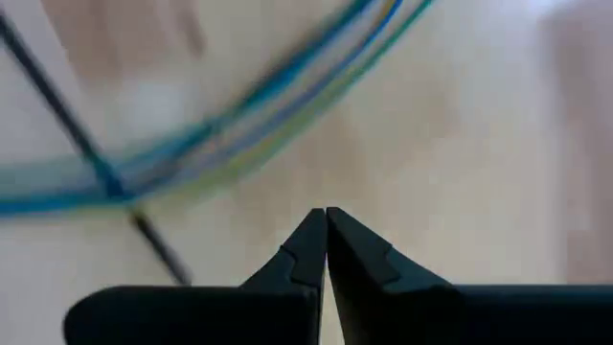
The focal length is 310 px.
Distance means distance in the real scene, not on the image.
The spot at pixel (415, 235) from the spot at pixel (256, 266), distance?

Close to 0.074 meters.

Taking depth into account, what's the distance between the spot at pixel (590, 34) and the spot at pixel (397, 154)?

Roughly 0.100 meters in a straight line.

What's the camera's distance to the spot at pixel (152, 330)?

I'd estimate 0.035 meters.

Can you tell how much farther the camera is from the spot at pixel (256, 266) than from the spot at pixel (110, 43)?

0.027 meters farther.

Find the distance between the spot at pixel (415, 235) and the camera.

It's 0.144 meters away.

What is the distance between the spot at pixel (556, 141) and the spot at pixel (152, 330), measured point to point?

approx 0.177 meters

